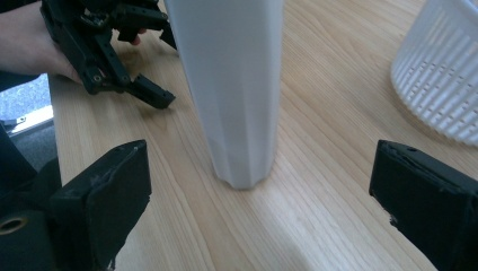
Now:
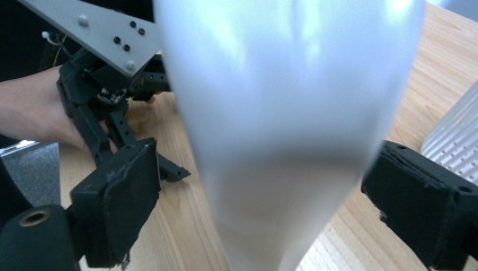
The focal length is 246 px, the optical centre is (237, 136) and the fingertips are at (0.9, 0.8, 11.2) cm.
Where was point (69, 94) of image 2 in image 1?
[52, 13]
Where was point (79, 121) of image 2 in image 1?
[65, 41]
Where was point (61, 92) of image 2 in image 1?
[45, 16]
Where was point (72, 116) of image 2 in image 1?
[58, 41]
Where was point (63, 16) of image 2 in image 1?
out of view
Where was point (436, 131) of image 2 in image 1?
[403, 53]
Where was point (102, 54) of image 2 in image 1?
out of view
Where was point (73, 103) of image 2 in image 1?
[57, 22]
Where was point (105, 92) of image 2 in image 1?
[88, 13]
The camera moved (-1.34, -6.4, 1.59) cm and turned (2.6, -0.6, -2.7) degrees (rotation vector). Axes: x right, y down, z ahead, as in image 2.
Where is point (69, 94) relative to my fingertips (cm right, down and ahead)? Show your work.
In image 1: (52, 13)
Lens distortion: small
Corrected for the turn = (52, 13) rotated by (-2.6, 0.6, 2.7) degrees = (66, 19)
Shift in y = 19 − 94 = -75 px
Pixels from centre = 19 − 136 = -117 px
Depth = (focal length × move down − pixels from centre × move ahead) / shift = (246 × (-6.4) − (-117) × 1.59) / (-75) = (-1574.4 − (-186.03)) / (-75) = -1388.37 / (-75) = 18.5 cm
Right of the camera ≈ -12.9 cm
Down from the camera ≈ -3.2 cm
From the fingertips = (right, down, depth) − fingertips = (-12.9, -3.2, 18.5) − (0.9, 0.8, 11.2) = (-13.8, -4.0, 7.3) cm
Would the fingertips close on that exact spot? no
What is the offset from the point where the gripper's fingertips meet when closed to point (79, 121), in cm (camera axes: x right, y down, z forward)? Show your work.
In image 1: (65, 41)
Lens distortion: small
Corrected for the turn = (65, 41) rotated by (-2.6, 0.6, 2.7) degrees = (76, 47)
Shift in y = 47 − 121 = -74 px
Pixels from centre = 47 − 136 = -89 px
Depth = (focal length × move down − pixels from centre × move ahead) / shift = (246 × (-6.4) − (-89) × 1.59) / (-74) = (-1574.4 − (-141.51)) / (-74) = -1432.89 / (-74) = 19.4 cm
Right of the camera ≈ -12.7 cm
Down from the camera ≈ -1.2 cm
From the fingertips = (right, down, depth) − fingertips = (-12.7, -1.2, 19.4) − (0.9, 0.8, 11.2) = (-13.6, -2.0, 8.2) cm
Would the fingertips close on that exact spot? no
